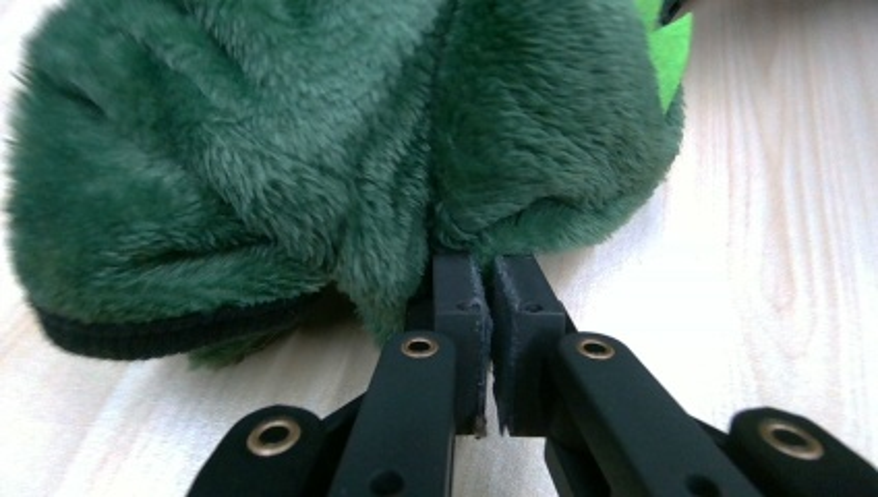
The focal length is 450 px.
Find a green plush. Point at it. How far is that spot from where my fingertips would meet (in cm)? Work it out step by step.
Where the fingertips would meet: pixel (477, 278), depth ≈ 11.4 cm
Green plush: pixel (311, 156), depth ≈ 9.3 cm
Forward = object depth − fingertip depth = 9.3 − 11.4 = -2.1 cm
Right of the fingertips ≈ -3.6 cm
Down from the fingertips ≈ -2.7 cm
Straight-line distance = √(forward² + right² + down²) = √((-2.1)² + (-3.6)² + (-2.7)²) = 5.0 cm
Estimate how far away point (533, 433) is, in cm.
7.8
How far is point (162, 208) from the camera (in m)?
0.089
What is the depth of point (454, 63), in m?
0.086
